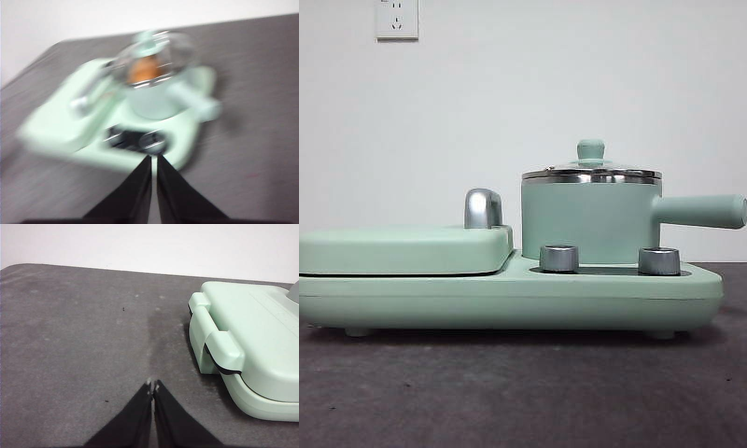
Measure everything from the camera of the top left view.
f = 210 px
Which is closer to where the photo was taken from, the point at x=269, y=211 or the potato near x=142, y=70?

That's the point at x=269, y=211.

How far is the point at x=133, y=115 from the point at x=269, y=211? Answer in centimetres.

Close to 26.3 cm.

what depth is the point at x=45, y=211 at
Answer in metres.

Close to 0.388 m.

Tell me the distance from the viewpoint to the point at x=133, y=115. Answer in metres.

Looks like 0.404 m.

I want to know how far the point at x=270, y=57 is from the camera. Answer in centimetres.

Estimated at 51.5 cm.

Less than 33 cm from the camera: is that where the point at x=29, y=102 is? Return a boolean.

False

